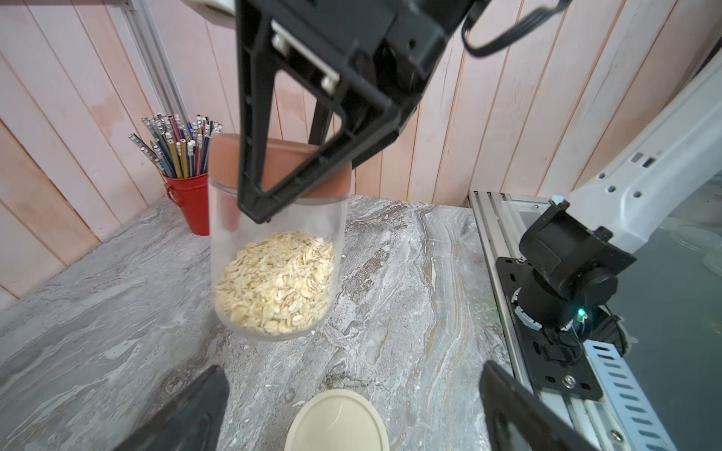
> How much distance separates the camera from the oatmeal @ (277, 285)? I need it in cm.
about 14.4cm
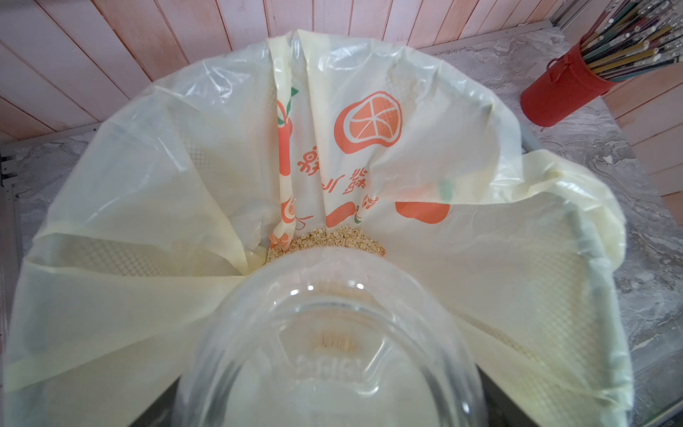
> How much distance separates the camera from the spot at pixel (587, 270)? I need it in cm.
about 11.9cm
